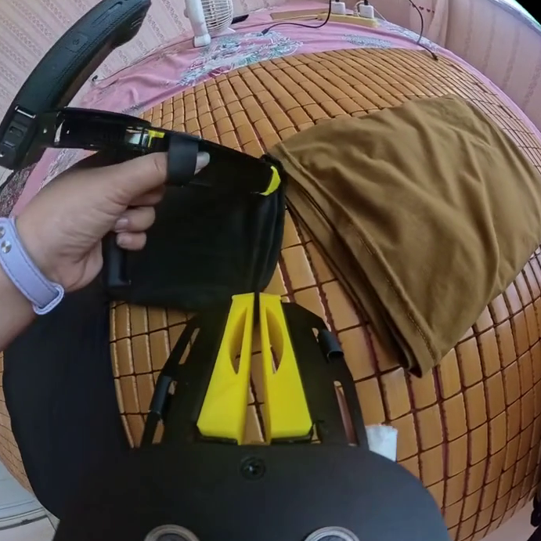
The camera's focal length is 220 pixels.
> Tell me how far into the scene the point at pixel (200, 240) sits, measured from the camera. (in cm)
~22.2cm.
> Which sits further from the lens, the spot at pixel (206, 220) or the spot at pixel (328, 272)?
The spot at pixel (206, 220).
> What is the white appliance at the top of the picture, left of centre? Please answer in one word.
Fan
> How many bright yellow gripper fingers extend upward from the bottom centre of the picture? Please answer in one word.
Two
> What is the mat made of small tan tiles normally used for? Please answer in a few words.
Providing a cool surface to lie on
